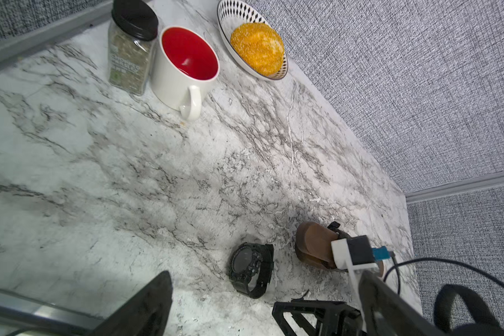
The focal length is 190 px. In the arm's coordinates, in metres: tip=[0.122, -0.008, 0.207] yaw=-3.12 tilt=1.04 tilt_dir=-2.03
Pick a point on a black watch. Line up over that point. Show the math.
Black watch: pixel (251, 258)
Where the gripper would land: (164, 266)
Gap right in the picture ~ 0.100 m
Gap up in the picture ~ 0.008 m
Picture right, in the arm's axes = (cos(yaw), sin(yaw)) = (cos(-3.12), sin(-3.12)) = (-1.000, -0.022)
Picture up, in the arm's axes = (-sin(yaw), cos(yaw)) = (0.022, -1.000)
Move = gap right * picture right + gap up * picture up = 0.100 * (-1.000, -0.022) + 0.008 * (0.022, -1.000) = (-0.100, -0.010) m
New position = tip + move = (0.122, -0.008) + (-0.100, -0.010) = (0.022, -0.018) m
Distance to move = sqrt((-0.100)**2 + (-0.010)**2) = 0.100 m
Lined up before the move (within 0.02 m)? 0.100 >= 0.02, so no
